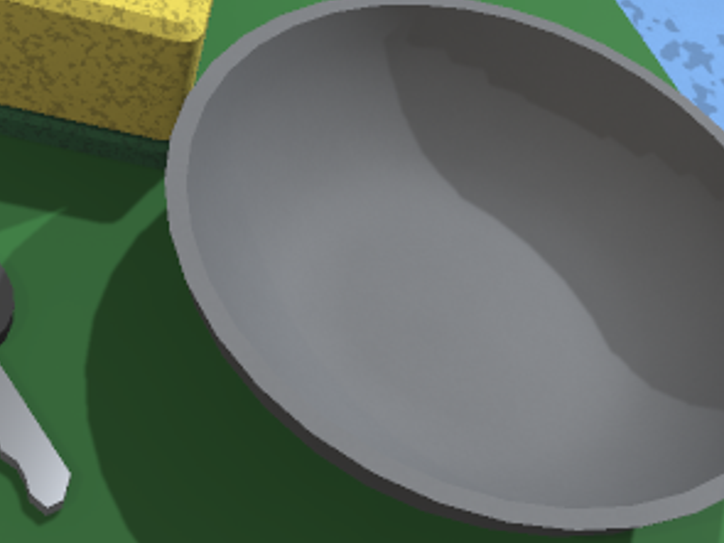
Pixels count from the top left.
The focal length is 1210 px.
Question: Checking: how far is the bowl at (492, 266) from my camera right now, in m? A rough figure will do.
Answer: Measured from the camera, the bowl at (492, 266) is 0.21 m away.

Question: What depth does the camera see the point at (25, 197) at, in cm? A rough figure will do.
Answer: The estimated depth of the point at (25, 197) from the camera is 20 cm.

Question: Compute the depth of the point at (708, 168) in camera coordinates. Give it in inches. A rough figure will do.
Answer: The range from the camera to the point at (708, 168) is 8 in.

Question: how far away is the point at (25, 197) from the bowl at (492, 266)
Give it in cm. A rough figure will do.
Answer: The bowl at (492, 266) and the point at (25, 197) sit about 8 cm from each other.

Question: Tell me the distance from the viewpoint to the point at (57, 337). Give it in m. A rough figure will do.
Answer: The distance between the lens and the point at (57, 337) is 0.18 m.

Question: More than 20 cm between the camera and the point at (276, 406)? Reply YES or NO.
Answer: NO

